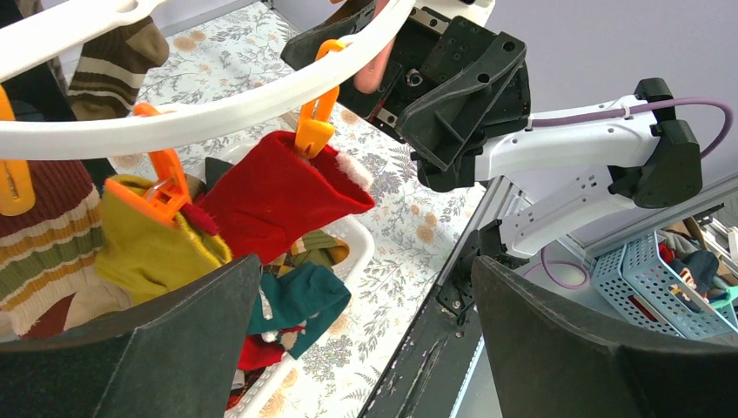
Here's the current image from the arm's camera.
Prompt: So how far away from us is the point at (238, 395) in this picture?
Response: 426 mm

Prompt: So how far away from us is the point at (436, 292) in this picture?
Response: 690 mm

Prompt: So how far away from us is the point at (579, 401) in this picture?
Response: 73 mm

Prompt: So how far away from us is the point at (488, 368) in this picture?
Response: 653 mm

